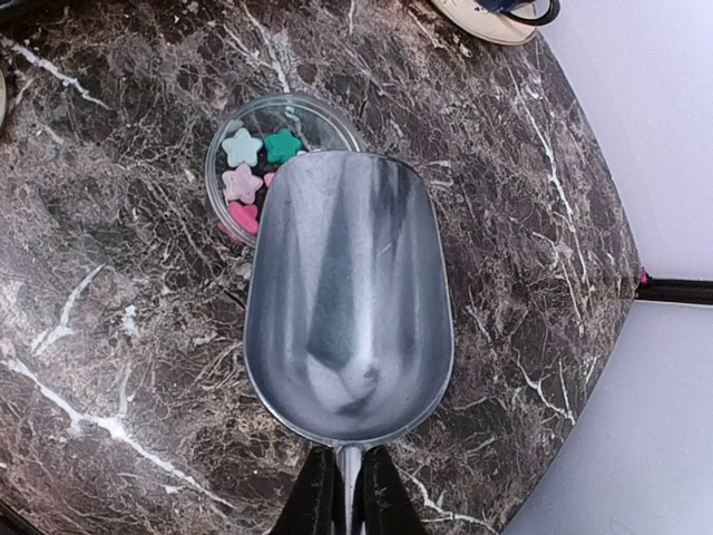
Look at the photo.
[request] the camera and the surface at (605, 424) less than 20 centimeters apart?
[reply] No.
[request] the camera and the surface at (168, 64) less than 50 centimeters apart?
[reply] Yes.
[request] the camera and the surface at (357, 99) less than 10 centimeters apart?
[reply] No.
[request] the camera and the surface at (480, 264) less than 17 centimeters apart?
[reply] No.
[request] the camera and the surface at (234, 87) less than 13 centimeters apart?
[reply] No.
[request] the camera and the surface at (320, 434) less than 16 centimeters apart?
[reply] Yes.
